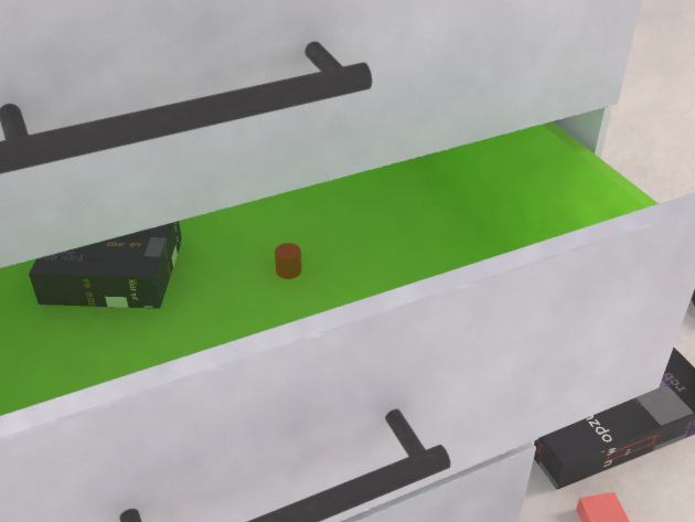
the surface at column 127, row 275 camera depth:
515mm.
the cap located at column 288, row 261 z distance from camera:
545mm.
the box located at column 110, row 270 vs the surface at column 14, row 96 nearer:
The surface at column 14, row 96.
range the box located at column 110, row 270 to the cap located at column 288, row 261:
114mm.
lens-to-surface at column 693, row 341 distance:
929mm.
